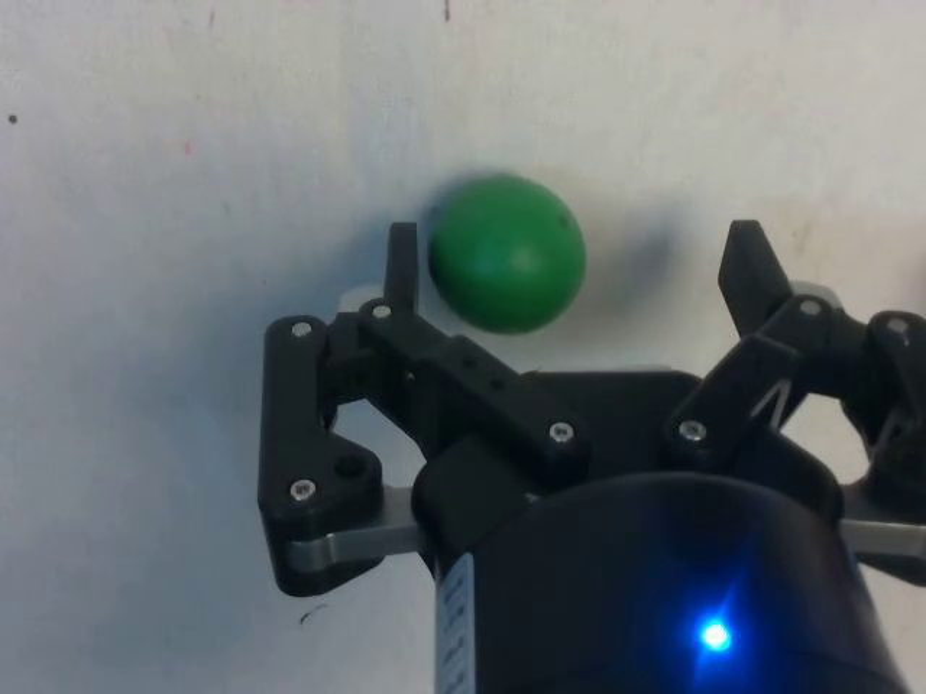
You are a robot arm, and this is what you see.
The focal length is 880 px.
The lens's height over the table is 9.1 inches.
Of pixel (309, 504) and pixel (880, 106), pixel (309, 504) is higher.
